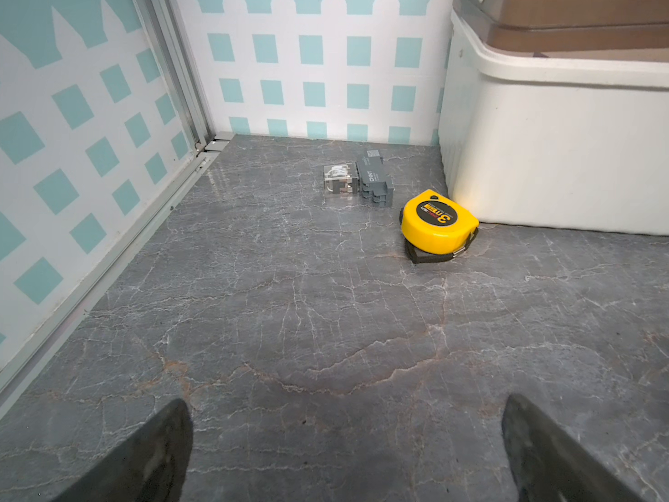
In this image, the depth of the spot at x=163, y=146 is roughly 41.9 cm.
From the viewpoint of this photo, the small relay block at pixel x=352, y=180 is 31.0 cm away.
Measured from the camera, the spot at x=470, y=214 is 26.0 cm away.
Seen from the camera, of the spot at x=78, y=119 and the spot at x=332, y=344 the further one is the spot at x=78, y=119.
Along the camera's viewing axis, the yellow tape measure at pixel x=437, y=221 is 25.0 cm out.
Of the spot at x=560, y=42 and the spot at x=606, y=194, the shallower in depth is the spot at x=560, y=42.
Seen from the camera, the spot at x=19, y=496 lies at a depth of 16.5 cm.
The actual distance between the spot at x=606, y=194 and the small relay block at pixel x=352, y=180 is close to 21.2 cm.
